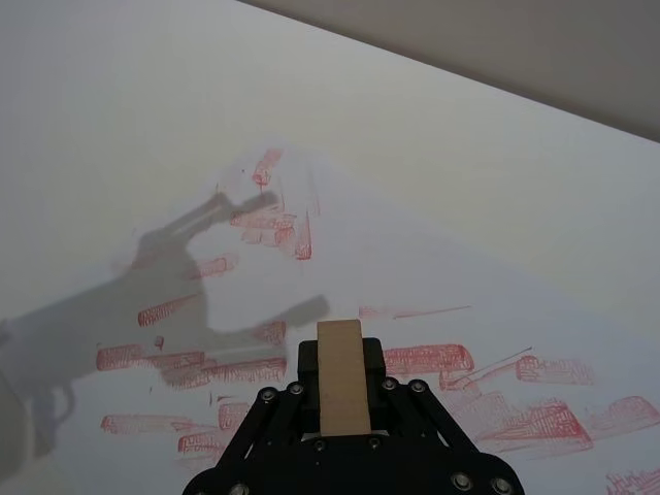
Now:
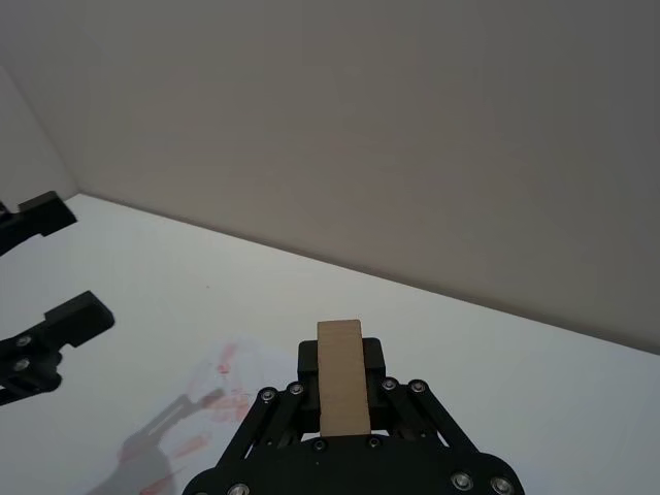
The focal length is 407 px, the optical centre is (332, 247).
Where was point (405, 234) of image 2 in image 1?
[567, 28]
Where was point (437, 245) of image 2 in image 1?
[617, 50]
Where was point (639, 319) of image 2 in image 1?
out of view
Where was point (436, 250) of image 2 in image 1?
[611, 57]
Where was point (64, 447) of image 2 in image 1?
[75, 237]
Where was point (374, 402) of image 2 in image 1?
on the gripper
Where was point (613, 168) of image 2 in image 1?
out of view
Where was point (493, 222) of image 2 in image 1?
out of view
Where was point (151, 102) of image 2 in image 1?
out of view
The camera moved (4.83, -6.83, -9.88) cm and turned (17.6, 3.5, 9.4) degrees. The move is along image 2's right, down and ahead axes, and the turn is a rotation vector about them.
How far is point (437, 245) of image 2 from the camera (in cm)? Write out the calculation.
In image 1: (617, 50)
Lens distortion: small
Corrected for the turn = (617, 50) rotated by (-17.6, -3.5, -9.4) degrees = (534, 157)
Parallax in x = 534 − 437 = 97 px
Pixels from centre = 534 − 332 = 202 px
Depth = (focal length × move right − pixels from centre × move ahead) / parallax = (407 × 4.83 − 202 × (-9.88)) / 97 = (1965.81 − (-1995.76)) / 97 = 3961.57 / 97 = 40.8 cm
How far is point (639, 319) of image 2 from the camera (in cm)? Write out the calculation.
In image 1: out of view, so can't triangulate
Depth ≈ 32.8 cm
